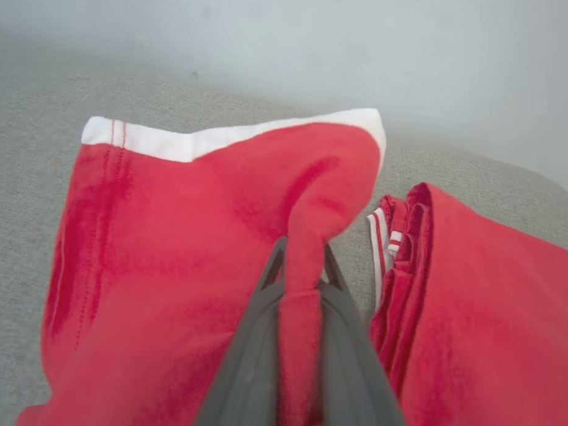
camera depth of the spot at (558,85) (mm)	333
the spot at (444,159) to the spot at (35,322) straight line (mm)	330
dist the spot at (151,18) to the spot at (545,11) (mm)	457
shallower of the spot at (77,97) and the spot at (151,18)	spot at (77,97)
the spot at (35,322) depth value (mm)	172
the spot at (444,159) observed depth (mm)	279
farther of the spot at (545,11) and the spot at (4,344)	spot at (545,11)
